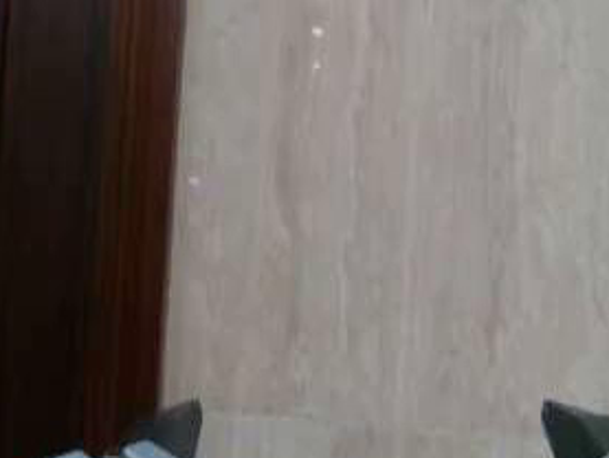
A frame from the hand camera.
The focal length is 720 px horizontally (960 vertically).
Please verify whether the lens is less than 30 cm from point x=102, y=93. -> No.
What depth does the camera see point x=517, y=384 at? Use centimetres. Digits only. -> 54.6
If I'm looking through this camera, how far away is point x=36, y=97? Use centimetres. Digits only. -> 66.3
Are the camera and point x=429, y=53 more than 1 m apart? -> No.
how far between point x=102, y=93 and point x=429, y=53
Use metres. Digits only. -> 0.256
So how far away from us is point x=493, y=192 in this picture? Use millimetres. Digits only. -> 552
